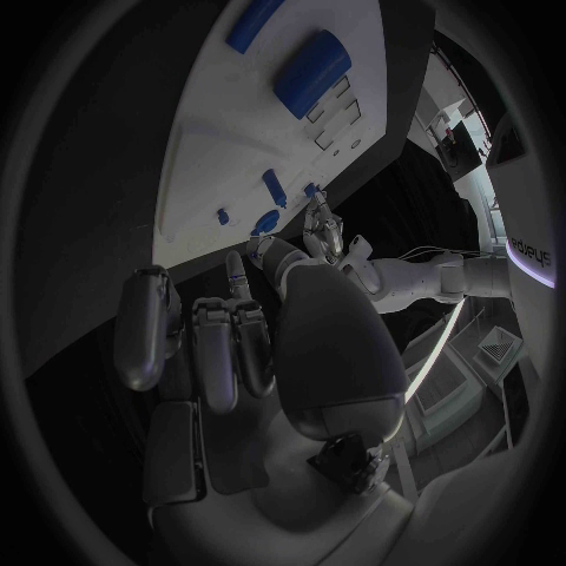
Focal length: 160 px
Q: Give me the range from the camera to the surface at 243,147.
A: 12.7 centimeters
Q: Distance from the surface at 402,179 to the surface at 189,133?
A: 159.3 centimeters
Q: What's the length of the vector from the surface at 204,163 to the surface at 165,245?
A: 12.7 centimeters
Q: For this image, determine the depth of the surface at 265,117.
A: 12.0 centimeters
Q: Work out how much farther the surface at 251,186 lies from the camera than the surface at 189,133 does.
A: 10.7 centimeters
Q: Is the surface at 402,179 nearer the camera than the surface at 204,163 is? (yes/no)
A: no
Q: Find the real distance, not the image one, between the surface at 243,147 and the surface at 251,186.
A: 6.2 centimeters
